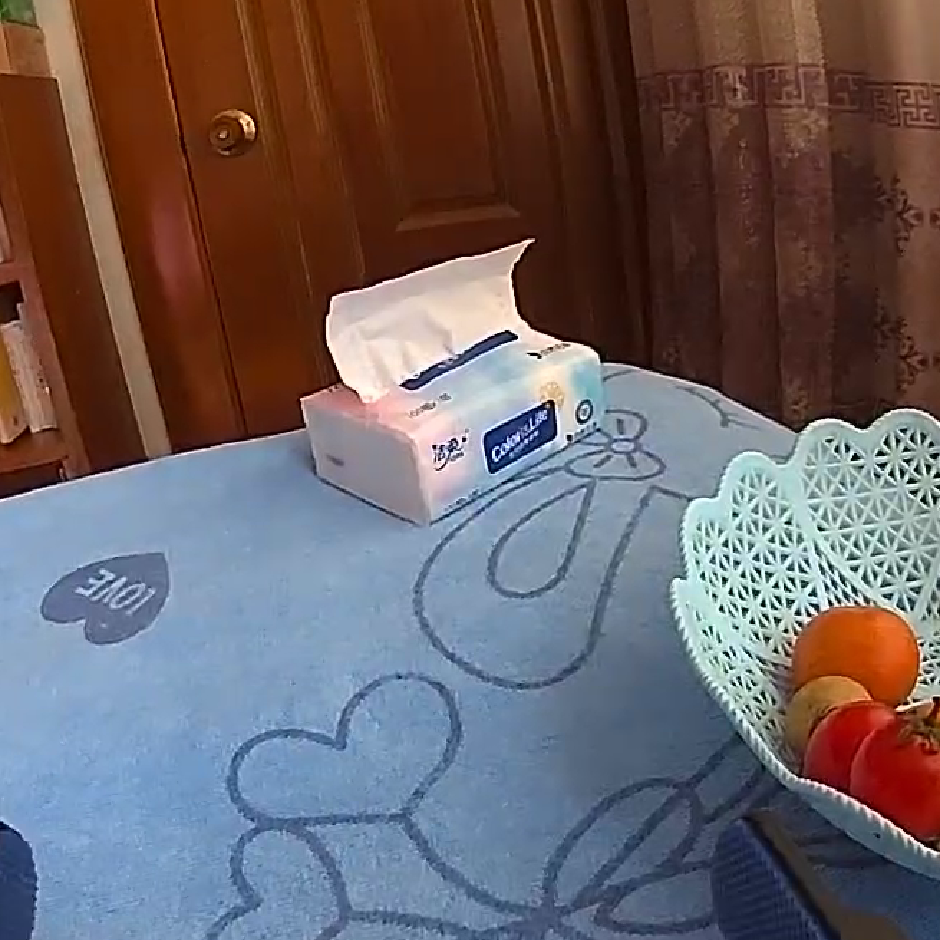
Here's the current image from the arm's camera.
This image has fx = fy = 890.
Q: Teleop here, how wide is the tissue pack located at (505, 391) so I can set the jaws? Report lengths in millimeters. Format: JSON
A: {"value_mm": 129}
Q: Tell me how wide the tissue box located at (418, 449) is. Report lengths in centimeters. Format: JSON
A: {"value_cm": 6.3}
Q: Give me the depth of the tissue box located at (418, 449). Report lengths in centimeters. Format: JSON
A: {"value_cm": 38.1}
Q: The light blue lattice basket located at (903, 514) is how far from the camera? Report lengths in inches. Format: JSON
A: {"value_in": 11.4}
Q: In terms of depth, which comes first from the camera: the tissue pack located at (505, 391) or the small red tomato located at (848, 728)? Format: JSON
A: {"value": "small red tomato"}
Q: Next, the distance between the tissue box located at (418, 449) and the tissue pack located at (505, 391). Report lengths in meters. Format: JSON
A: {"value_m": 0.058}
